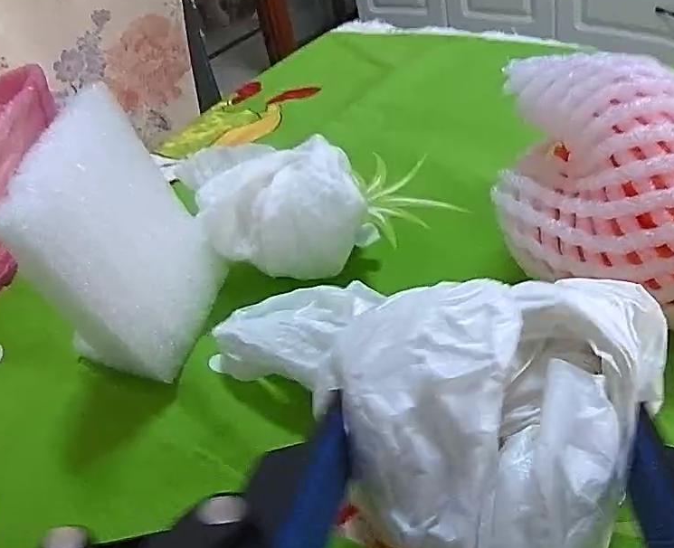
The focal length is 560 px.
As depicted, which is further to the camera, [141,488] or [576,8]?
[576,8]

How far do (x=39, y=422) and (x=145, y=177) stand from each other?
0.110 meters

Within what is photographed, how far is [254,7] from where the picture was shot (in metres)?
1.816

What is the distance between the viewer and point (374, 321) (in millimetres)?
120

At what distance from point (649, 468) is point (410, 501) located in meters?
0.046

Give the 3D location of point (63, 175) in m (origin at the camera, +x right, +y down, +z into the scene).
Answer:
(-0.081, -0.027, 0.146)

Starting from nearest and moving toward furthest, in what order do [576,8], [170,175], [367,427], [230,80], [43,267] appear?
[367,427], [43,267], [170,175], [576,8], [230,80]

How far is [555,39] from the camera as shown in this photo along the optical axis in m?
1.470

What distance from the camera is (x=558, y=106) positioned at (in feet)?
0.471

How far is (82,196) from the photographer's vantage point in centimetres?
15.1

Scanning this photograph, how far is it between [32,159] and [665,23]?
1558 mm

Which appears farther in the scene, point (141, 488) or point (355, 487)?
point (141, 488)

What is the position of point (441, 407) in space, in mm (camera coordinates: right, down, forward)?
(19, 25, 99)

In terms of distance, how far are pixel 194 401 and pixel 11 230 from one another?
82mm

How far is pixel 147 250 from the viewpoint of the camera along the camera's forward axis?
17.3cm

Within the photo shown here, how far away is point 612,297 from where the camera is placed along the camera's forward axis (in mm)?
102

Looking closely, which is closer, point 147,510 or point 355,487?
point 355,487

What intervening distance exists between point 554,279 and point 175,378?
0.432ft

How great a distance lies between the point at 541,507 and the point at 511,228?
9.6cm

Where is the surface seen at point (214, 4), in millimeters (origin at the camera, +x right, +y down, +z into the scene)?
(-505, -976, 1878)

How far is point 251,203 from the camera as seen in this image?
0.194 metres

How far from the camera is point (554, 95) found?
14.5 centimetres

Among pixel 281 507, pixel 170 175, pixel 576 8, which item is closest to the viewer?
pixel 281 507
